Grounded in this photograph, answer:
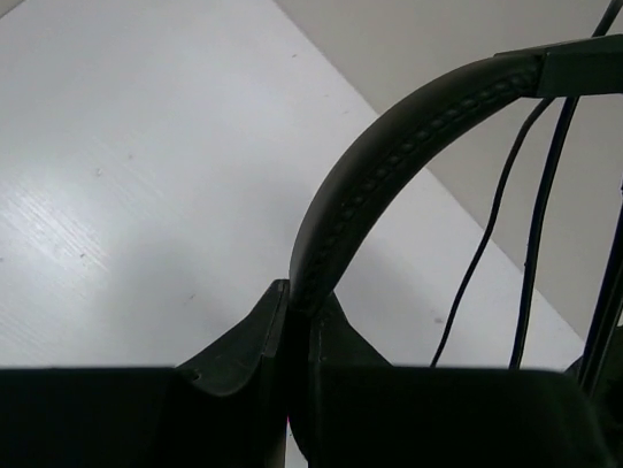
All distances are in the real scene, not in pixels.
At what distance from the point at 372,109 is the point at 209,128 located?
8.18 inches

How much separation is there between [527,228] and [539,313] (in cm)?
17.2

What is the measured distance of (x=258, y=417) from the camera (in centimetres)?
6.2

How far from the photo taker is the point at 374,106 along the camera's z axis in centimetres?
56.5

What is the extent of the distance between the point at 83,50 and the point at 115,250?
0.652 ft

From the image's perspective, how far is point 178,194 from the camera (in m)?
0.47

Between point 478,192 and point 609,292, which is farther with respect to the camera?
point 478,192

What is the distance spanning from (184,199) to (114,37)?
176mm

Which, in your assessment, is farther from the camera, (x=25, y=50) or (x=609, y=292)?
(x=25, y=50)

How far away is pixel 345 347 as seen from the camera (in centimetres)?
8.7

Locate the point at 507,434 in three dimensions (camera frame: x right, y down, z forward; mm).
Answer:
(13, 14, 30)

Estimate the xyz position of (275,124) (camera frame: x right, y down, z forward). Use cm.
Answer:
(-4.1, -12.4, 51.9)

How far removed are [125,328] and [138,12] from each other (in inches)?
12.70

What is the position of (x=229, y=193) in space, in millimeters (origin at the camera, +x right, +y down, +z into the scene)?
(-89, -43, 494)

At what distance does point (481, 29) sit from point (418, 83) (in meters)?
0.10

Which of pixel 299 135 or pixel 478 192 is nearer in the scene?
pixel 299 135

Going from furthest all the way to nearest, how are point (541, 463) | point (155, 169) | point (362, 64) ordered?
point (362, 64)
point (155, 169)
point (541, 463)

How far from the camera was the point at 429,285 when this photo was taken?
586mm

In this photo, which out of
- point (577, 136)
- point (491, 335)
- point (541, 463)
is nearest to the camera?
point (541, 463)

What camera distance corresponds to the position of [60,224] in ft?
1.41

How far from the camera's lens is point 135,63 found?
0.47 metres

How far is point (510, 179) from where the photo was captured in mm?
512

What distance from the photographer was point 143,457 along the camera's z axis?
0.03 meters
